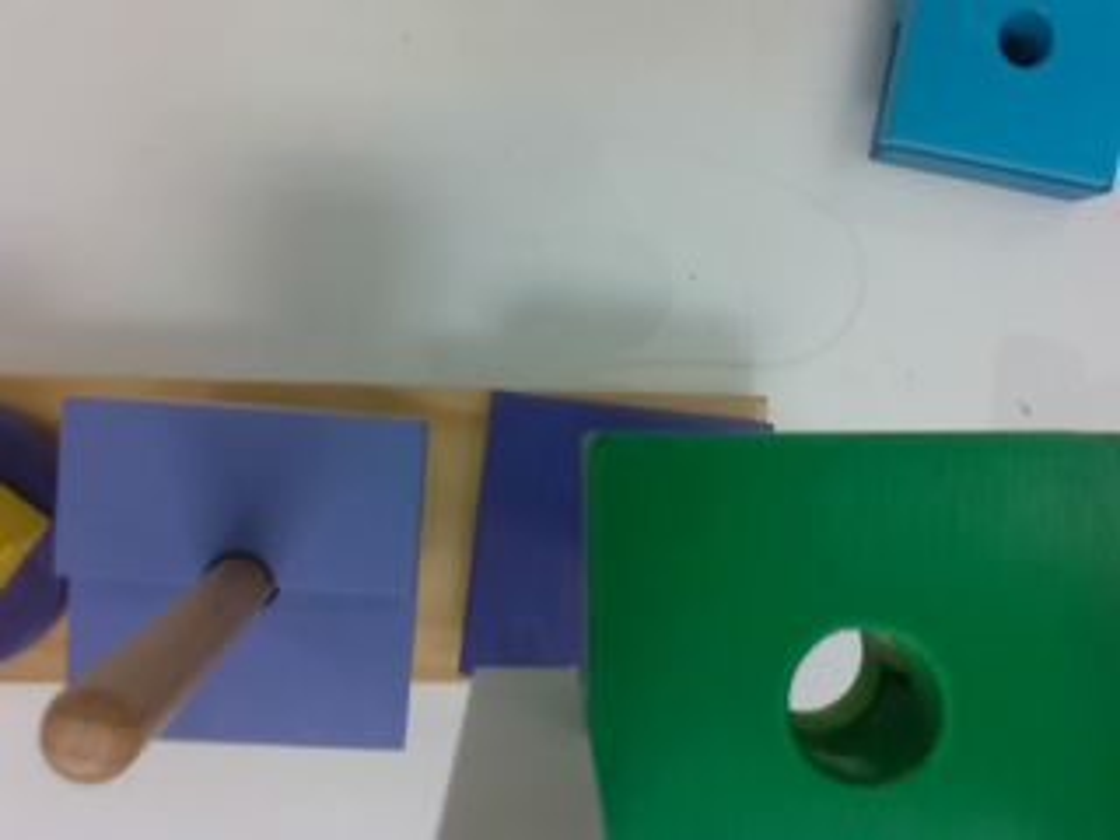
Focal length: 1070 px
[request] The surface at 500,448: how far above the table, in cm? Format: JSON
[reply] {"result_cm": 3.5}
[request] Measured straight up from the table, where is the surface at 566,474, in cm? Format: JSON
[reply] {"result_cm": 3.6}
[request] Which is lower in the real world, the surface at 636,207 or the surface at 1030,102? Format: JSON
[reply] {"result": "surface at 636,207"}
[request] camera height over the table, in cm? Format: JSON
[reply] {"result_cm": 33.0}
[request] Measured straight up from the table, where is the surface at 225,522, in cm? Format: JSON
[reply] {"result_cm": 9.0}
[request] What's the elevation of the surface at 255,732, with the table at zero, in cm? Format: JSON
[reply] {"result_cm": 8.1}
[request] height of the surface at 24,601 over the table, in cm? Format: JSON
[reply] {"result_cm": 3.9}
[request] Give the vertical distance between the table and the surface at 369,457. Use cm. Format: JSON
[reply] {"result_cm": 8.8}
